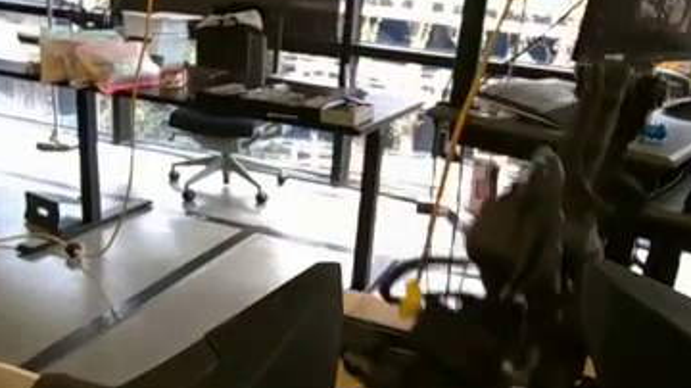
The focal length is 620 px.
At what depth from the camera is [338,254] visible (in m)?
2.929

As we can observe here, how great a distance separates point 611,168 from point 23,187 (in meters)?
3.474

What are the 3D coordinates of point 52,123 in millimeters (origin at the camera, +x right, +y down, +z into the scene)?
(-1757, -425, 3881)

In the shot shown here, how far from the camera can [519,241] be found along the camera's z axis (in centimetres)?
40.8

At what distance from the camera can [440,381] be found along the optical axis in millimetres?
423

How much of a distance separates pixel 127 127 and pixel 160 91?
148.7 cm

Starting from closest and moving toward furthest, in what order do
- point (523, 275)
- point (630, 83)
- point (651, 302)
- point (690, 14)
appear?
point (651, 302), point (523, 275), point (630, 83), point (690, 14)

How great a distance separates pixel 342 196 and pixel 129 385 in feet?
11.415

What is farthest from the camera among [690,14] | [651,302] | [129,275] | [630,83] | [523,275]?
[129,275]

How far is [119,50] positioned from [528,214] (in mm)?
2286

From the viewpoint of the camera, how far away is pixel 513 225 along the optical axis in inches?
16.30

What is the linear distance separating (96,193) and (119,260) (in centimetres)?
42.4

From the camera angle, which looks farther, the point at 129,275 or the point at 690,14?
the point at 129,275

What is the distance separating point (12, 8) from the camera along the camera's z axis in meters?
3.844

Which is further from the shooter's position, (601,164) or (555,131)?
(555,131)

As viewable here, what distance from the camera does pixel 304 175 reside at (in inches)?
144.82

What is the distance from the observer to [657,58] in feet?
3.726

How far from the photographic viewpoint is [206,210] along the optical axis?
331.6 centimetres

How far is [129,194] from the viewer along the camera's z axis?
3327mm

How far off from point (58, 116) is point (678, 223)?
374.1cm

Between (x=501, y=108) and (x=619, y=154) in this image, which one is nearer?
(x=619, y=154)

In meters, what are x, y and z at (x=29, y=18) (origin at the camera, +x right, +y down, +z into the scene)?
(-1.880, -1.054, 3.841)

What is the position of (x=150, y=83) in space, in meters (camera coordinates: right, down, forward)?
(-0.726, -0.416, 2.389)
